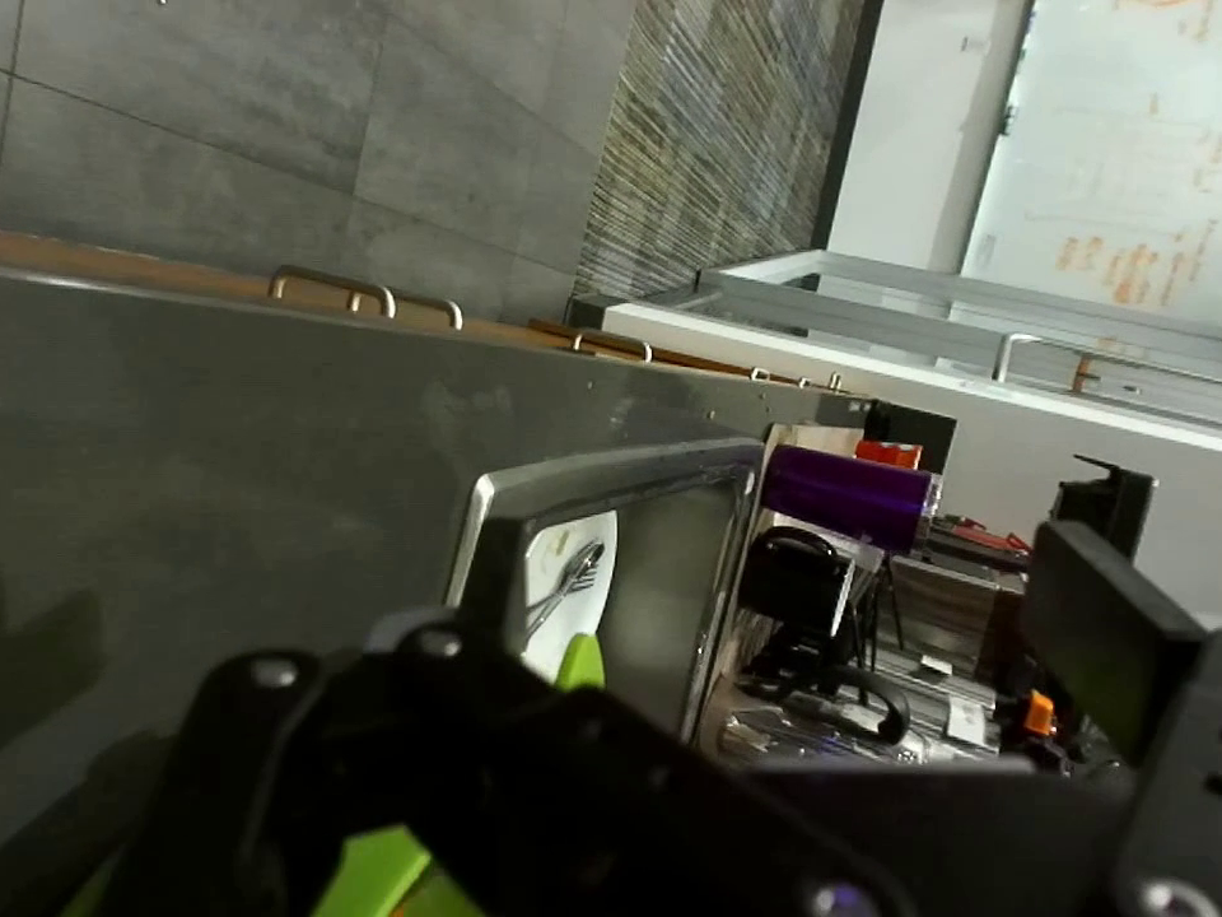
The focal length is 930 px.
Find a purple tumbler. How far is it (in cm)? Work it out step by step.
Pixel: (849, 494)
Opposite edges: (838, 532), (853, 459)
Size in the image = √((853 − 838)² + (532 − 459)²) = 75 px
Physical size ≈ 7.3 cm
Depth = focal length × physical size / size in the image = 930 × 7.3 / 75 = 90.5 cm
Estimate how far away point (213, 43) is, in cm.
119.4
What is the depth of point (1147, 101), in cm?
444.5
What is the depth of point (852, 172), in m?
4.951
